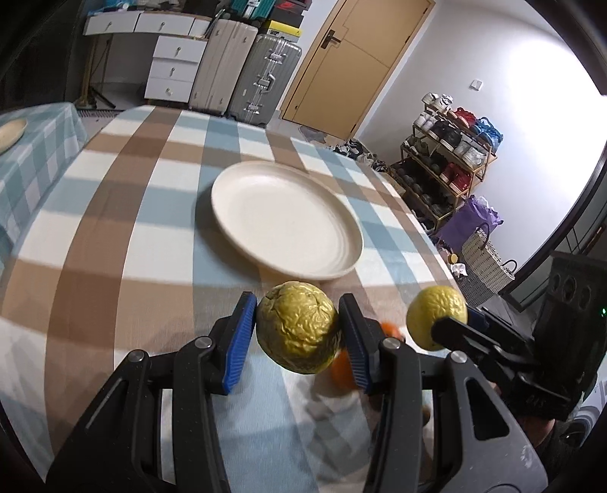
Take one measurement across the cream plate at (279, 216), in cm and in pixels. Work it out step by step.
True size ~ 22.0 cm
Opposite edges: (215, 180), (356, 260)
Apparent size = sqrt((356 - 215)**2 + (260 - 180)**2) = 162 px
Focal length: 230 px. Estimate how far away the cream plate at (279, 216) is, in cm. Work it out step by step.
Distance from the camera = focal length * true size / apparent size = 230 * 22.0 / 162 = 31.2 cm
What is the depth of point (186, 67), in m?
1.276
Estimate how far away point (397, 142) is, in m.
2.451
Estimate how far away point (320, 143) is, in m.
2.403
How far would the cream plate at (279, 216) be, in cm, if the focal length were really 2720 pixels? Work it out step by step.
Distance from the camera = focal length * true size / apparent size = 2720 * 22.0 / 162 = 369.4 cm
